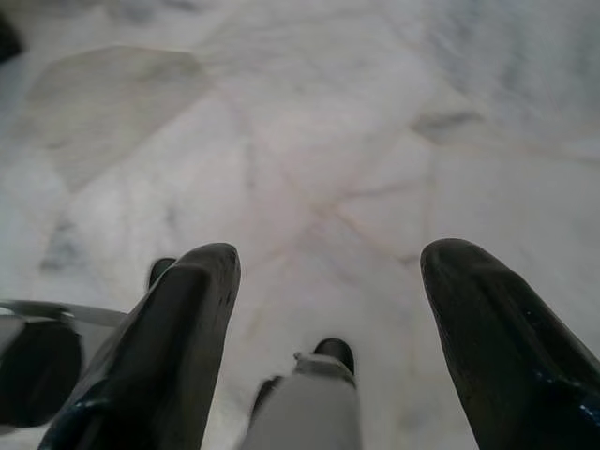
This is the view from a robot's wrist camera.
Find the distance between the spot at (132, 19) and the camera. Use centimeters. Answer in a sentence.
The spot at (132, 19) lies at roughly 84.7 cm from the camera.
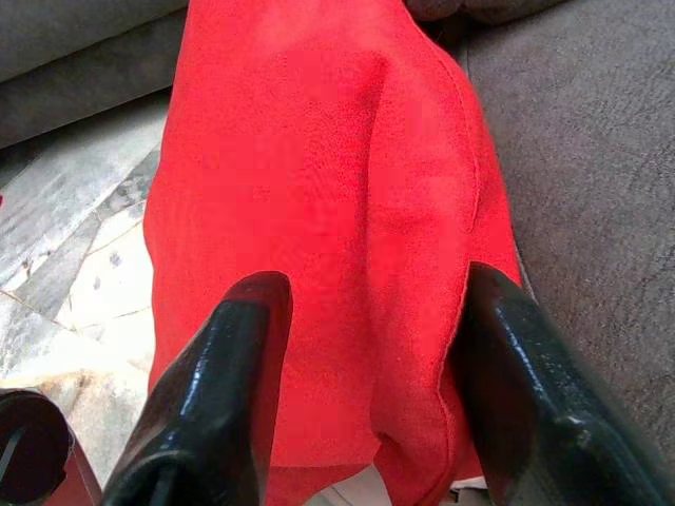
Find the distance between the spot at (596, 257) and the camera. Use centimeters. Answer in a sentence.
The spot at (596, 257) lies at roughly 12.2 cm from the camera.
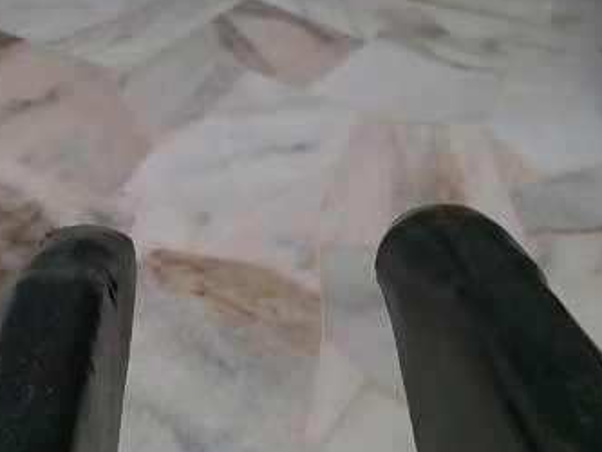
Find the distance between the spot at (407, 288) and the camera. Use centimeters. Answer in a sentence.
The spot at (407, 288) lies at roughly 9.6 cm from the camera.
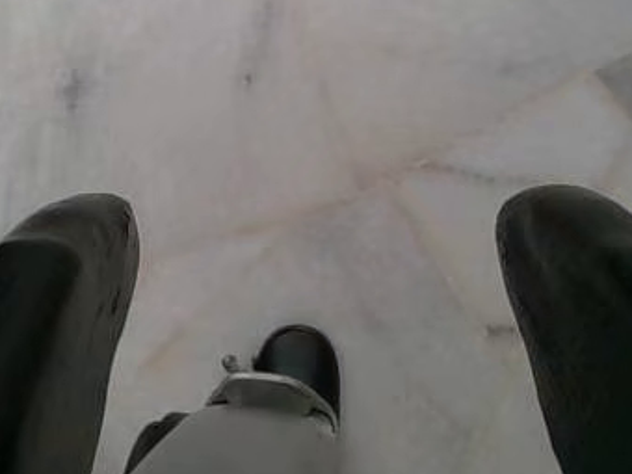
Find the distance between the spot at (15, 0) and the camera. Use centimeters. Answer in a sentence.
The spot at (15, 0) lies at roughly 62.8 cm from the camera.
